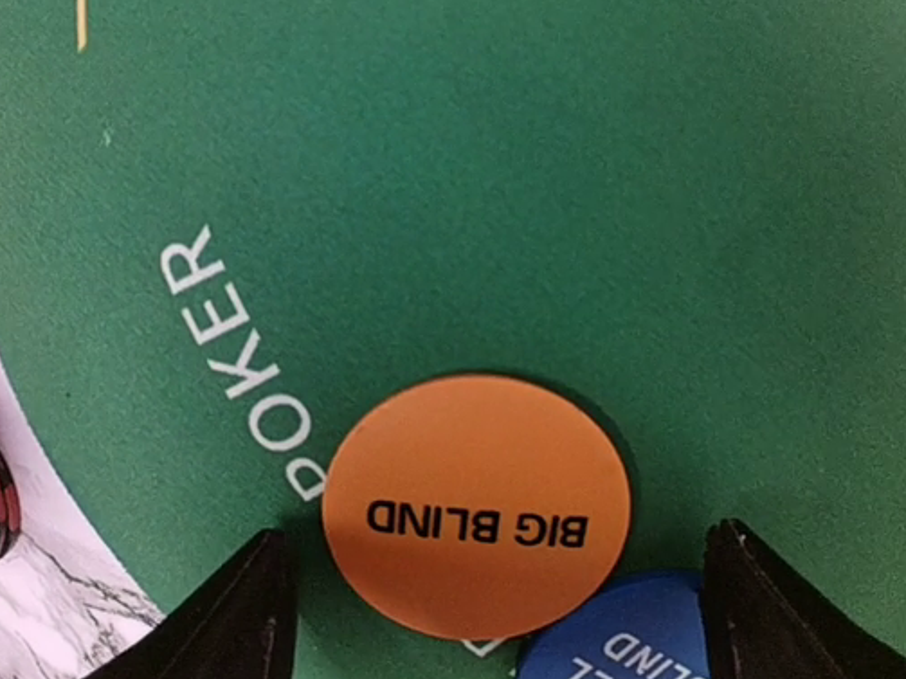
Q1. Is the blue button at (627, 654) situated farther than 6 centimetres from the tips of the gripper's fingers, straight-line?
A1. No.

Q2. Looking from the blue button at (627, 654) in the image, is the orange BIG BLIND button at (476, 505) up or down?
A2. Up.

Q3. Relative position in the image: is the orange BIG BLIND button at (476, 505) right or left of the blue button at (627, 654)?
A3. Left.

